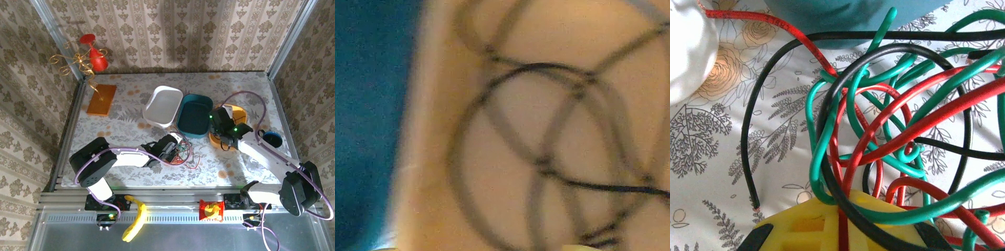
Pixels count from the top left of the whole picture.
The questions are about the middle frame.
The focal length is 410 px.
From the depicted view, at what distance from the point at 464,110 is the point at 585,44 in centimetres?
8.2

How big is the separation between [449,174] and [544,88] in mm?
72

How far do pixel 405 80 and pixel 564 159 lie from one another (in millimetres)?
99

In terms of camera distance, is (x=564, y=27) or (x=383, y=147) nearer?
(x=383, y=147)

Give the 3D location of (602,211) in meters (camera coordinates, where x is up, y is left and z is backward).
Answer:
(-0.045, -0.053, -0.223)

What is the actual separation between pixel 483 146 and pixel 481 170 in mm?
13

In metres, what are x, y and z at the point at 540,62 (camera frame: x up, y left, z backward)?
(0.037, -0.022, -0.240)

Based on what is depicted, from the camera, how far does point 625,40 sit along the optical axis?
0.803 ft

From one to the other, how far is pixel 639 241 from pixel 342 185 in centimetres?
16.2

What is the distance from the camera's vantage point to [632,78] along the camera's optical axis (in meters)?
0.24

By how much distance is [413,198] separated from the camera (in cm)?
16.5

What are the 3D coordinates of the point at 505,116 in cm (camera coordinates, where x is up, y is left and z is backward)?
(0.5, -0.2, -23.3)

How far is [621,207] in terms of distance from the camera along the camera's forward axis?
223 millimetres

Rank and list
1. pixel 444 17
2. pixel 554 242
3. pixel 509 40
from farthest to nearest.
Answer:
pixel 509 40 > pixel 554 242 > pixel 444 17

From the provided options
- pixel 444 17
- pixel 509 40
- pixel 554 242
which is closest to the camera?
pixel 444 17

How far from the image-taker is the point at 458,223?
0.718 feet

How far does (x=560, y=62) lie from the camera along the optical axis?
241 millimetres

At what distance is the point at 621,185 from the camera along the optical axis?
0.23 meters

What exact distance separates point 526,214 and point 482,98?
0.07 m

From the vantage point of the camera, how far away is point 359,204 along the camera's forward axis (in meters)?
0.22

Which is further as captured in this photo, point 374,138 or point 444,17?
point 374,138

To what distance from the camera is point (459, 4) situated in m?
0.20

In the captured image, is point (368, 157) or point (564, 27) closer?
point (368, 157)
